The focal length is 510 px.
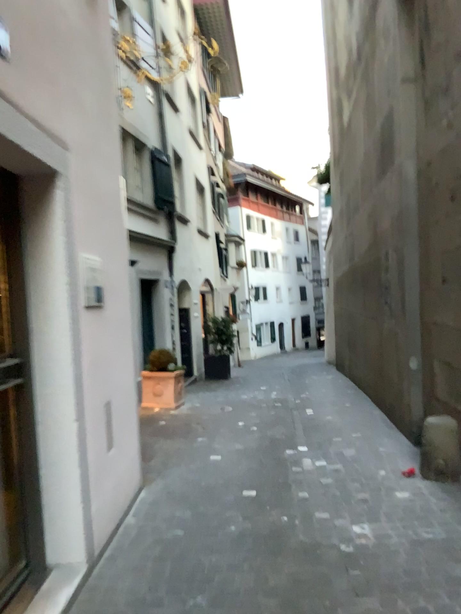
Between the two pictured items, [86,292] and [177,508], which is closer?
[86,292]

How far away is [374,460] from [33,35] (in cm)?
403

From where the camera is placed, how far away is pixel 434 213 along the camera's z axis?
443 cm

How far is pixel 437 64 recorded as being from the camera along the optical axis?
4.30 m

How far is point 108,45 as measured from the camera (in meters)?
3.94

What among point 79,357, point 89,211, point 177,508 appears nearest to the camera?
point 79,357

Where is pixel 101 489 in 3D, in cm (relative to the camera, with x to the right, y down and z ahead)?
(-75, 111, 300)

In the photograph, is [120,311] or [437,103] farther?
[437,103]

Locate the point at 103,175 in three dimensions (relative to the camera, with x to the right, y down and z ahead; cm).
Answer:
(-85, -84, 344)

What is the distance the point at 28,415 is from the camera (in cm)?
263

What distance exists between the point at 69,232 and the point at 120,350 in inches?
48.2

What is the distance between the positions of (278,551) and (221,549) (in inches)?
12.9

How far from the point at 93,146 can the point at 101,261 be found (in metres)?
0.73

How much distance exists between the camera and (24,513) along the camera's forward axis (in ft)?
8.61

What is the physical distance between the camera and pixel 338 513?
341cm

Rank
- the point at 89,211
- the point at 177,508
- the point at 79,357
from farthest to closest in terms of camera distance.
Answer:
1. the point at 177,508
2. the point at 89,211
3. the point at 79,357

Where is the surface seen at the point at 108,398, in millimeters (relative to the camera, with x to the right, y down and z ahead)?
(-795, 642, 3354)

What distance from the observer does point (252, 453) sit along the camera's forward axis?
4891 millimetres

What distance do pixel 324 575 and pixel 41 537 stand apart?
1.47m

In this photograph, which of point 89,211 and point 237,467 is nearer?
point 89,211

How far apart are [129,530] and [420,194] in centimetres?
379

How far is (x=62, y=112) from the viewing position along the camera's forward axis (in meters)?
2.70

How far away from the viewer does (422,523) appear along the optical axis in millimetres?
3191
